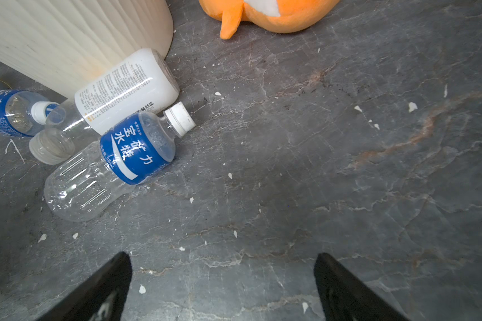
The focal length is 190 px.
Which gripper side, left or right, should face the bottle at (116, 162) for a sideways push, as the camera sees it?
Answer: Left
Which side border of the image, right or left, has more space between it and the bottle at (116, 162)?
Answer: Right
